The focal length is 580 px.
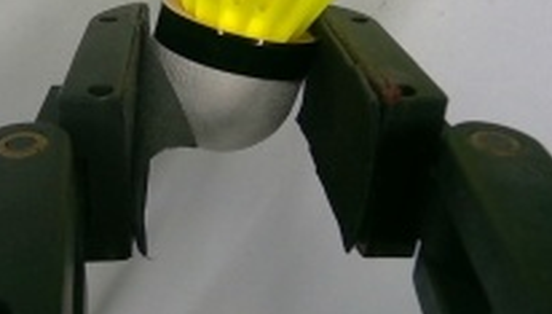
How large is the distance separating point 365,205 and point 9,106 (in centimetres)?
8.8

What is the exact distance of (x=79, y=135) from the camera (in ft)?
0.24

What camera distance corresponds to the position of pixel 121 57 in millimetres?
85

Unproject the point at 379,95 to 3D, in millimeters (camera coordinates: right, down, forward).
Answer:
(14, -8, 81)

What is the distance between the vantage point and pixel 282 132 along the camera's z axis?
148 mm

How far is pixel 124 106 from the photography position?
2.96 inches

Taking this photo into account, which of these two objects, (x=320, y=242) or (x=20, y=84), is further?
(x=320, y=242)

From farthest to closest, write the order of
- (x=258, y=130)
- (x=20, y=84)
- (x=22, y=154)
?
(x=20, y=84) > (x=258, y=130) > (x=22, y=154)

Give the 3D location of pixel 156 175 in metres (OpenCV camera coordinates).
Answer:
(-0.029, 0.005, 0.141)

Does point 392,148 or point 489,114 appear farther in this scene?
point 489,114

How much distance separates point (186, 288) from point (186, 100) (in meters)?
0.07

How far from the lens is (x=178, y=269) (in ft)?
0.49

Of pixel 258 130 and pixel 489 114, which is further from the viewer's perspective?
pixel 489 114

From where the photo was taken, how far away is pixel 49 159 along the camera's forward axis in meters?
0.07

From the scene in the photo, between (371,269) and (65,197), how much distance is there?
11.4 centimetres

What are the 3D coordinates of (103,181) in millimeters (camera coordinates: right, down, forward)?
(-23, 3, 77)

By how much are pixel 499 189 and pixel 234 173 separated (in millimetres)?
85

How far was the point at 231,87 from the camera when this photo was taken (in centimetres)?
9.1

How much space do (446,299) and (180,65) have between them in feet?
0.16

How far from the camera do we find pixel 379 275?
6.51 inches

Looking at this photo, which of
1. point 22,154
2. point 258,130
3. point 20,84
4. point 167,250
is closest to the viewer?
point 22,154

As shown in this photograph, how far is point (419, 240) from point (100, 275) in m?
0.09

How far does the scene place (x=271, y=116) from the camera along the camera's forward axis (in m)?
0.10
